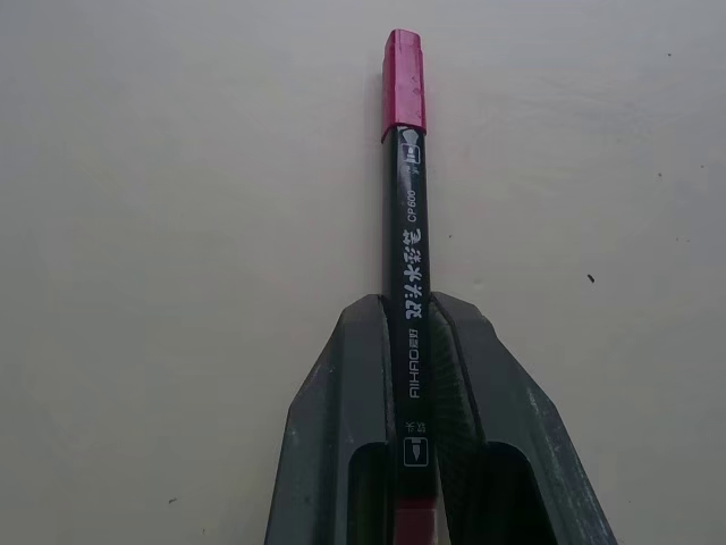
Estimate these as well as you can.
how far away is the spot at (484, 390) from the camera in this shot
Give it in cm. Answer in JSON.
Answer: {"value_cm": 7}
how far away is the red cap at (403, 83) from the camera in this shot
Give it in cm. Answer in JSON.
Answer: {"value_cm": 12}
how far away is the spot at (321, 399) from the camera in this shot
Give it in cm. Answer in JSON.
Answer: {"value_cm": 7}
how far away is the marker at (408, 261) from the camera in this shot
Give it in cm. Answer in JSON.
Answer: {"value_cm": 10}
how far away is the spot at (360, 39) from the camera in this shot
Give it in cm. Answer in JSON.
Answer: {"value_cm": 13}
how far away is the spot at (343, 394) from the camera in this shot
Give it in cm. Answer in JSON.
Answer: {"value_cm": 7}
